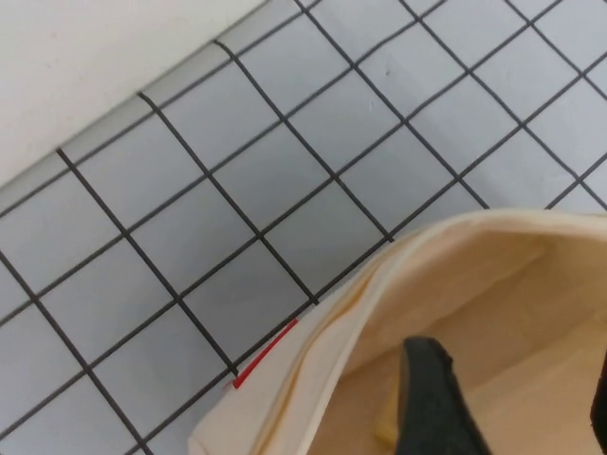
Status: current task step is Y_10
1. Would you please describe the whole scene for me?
An open, pale tan container with a curved rim sits on a surface of light square tiles with dark lines between them. Dark gripper fingers are over the container, and a small yellowish object is partly visible inside. A smooth off-white shape fills the upper left corner.
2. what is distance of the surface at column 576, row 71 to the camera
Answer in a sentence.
The estimated depth of the surface at column 576, row 71 from the camera is 34cm.
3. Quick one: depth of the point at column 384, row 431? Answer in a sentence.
The point at column 384, row 431 is at a depth of 27cm.
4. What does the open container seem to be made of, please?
Paper or thin card
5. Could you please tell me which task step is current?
The current task step is Y_10.
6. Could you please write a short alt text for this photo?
A dark gripper reaches into an open tan container on a tiled surface.
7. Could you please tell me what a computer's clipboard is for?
A clipboard temporarily holds copied or cut data so that it can be pasted elsewhere.
